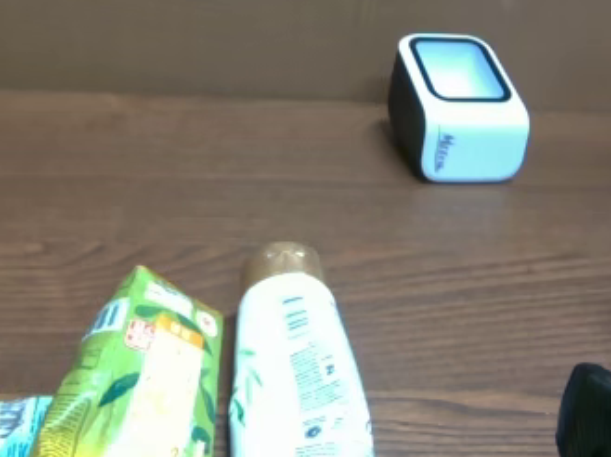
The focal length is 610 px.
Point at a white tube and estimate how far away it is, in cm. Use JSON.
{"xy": [301, 446], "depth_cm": 23.6}
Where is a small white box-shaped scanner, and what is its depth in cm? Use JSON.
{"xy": [455, 106], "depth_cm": 47.9}
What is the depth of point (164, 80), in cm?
62.5
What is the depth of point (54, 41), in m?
0.603
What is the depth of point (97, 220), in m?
0.424
